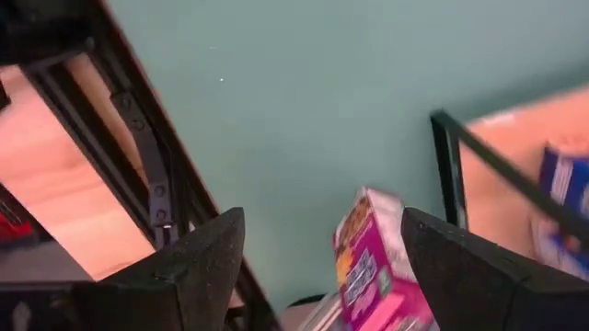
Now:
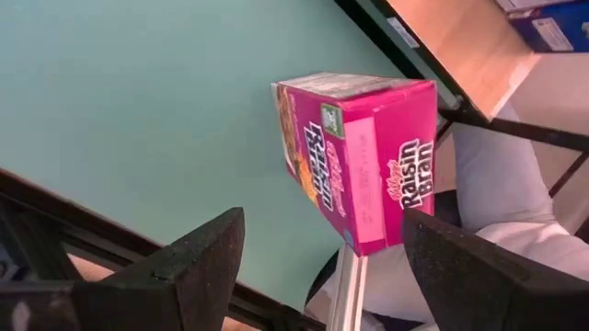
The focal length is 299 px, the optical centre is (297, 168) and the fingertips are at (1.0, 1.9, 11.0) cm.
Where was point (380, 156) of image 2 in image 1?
[391, 320]
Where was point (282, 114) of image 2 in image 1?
[355, 211]
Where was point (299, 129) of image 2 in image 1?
[361, 242]
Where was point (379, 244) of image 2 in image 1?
out of view
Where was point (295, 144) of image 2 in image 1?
[351, 241]
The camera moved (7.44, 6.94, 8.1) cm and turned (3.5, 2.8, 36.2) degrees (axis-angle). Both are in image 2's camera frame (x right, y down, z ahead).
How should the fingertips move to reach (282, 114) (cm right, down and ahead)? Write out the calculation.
In image 1: (355, 211)
Lens distortion: small
Corrected for the turn = (355, 211) rotated by (-3.5, -2.8, -36.2) degrees = (361, 190)
Disparity in x = 361 - 282 = 79 px
Pixels from centre = 361 - 297 = 64 px
Depth = (focal length · move right - pixels from centre · move ahead) / disparity = (299 · 7.44 - 64 · 8.1) / 79 = (2224.56 - 518.4) / 79 = 1706.16 / 79 = 21.6 cm
Right of the camera = (x - centre x) · depth / focal length = (282 - 297) · 21.6 / 299 = -1.1 cm
Down from the camera = (y - centre y) · depth / focal length = (114 - 168) · 21.6 / 299 = -3.9 cm
From the fingertips = (right, down, depth) - fingertips = (-1.1, -3.9, 21.6) - (1.0, 1.9, 11.0) = (-2.1, -5.8, 10.6) cm
Is that point where the fingertips would close? no
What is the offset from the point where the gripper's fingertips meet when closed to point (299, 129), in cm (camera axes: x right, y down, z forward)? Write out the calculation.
In image 1: (361, 242)
Lens distortion: small
Corrected for the turn = (361, 242) rotated by (-3.5, -2.8, -36.2) degrees = (384, 211)
Disparity in x = 384 - 299 = 85 px
Pixels from centre = 384 - 297 = 87 px
Depth = (focal length · move right - pixels from centre · move ahead) / disparity = (299 · 7.44 - 87 · 8.1) / 85 = (2224.56 - 704.7) / 85 = 1519.86 / 85 = 17.9 cm
Right of the camera = (x - centre x) · depth / focal length = (299 - 297) · 17.9 / 299 = 0.1 cm
Down from the camera = (y - centre y) · depth / focal length = (129 - 168) · 17.9 / 299 = -2.3 cm
From the fingertips = (right, down, depth) - fingertips = (0.1, -2.3, 17.9) - (1.0, 1.9, 11.0) = (-0.9, -4.2, 6.9) cm
Is that point where the fingertips would close? no
